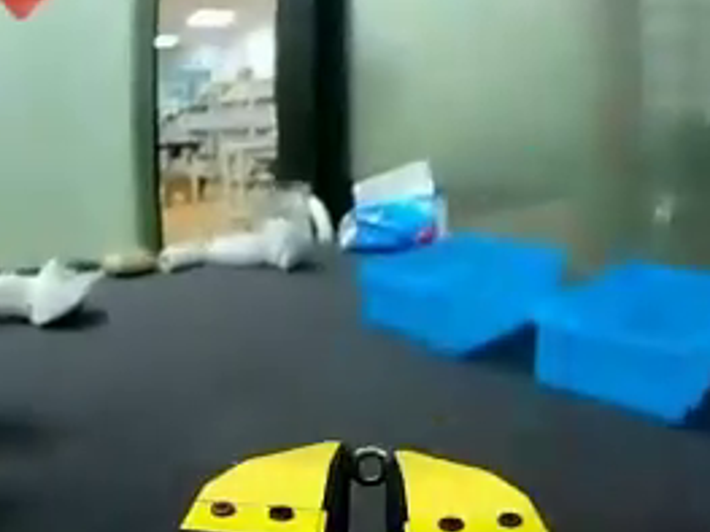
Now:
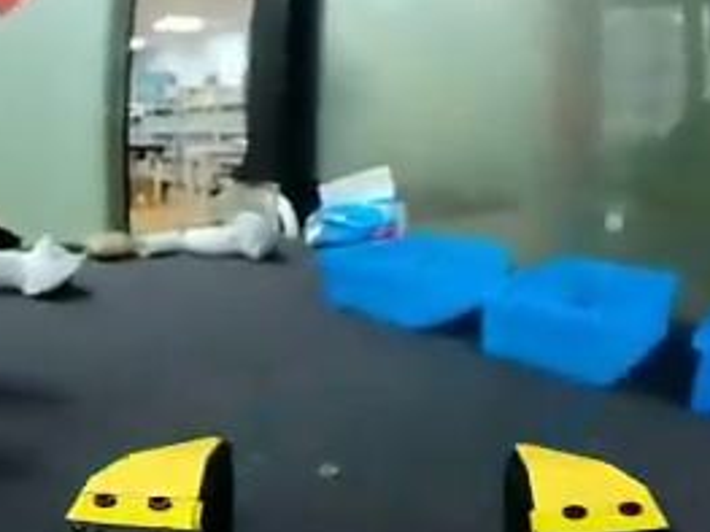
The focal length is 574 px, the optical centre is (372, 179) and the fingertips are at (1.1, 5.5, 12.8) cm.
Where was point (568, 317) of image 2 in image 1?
[631, 336]
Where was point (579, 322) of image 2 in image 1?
[643, 342]
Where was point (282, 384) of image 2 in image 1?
[311, 417]
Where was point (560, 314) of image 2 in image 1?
[621, 333]
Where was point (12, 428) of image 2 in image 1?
[12, 468]
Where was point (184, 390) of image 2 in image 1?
[204, 424]
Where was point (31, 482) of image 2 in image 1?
[26, 530]
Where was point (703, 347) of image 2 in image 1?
out of view
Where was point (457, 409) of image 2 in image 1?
[507, 446]
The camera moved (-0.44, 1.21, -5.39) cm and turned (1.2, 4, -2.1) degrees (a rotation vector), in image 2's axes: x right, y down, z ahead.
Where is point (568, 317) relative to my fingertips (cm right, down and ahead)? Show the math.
Same point in image 1: (631, 336)
Lens distortion: too large to triangulate
Depth: about 36.3 cm
Right of the camera: about 13.2 cm
Down from the camera: about 9.3 cm
Offset = (right, down, depth) - fingertips = (13.2, 9.3, 36.3) - (1.1, 5.5, 12.8) = (12.1, 3.8, 23.5) cm
Between the fingers? no
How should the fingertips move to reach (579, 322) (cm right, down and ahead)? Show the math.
Same point in image 1: (643, 342)
Lens distortion: too large to triangulate
Depth: about 35.8 cm
Right of the camera: about 13.8 cm
Down from the camera: about 9.6 cm
Offset = (right, down, depth) - fingertips = (13.8, 9.6, 35.8) - (1.1, 5.5, 12.8) = (12.7, 4.1, 23.0) cm
Between the fingers? no
